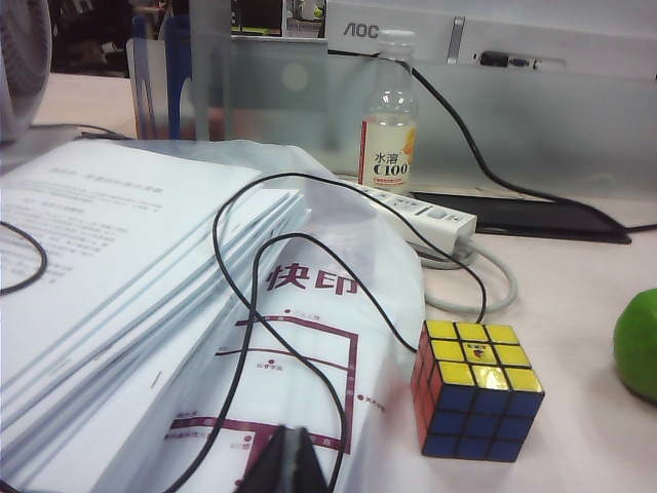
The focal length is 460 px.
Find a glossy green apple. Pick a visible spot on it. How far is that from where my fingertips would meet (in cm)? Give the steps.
Where the fingertips would meet: at (291, 434), depth ≈ 9.5 cm
Glossy green apple: at (634, 334), depth ≈ 32.0 cm
Ahead = object depth - fingertip depth = 32.0 - 9.5 = 22.5 cm
Right of the fingertips ≈ 21.2 cm
Down from the fingertips ≈ 2.1 cm
Distance = sqrt(ahead^2 + right^2 + down^2) = sqrt(22.5^2 + 21.2^2 + 2.1^2) = 31.0 cm
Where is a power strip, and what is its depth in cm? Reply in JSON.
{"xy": [448, 228], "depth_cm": 45.5}
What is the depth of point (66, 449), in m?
0.19
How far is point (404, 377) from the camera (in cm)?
32.6
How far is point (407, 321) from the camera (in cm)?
36.2
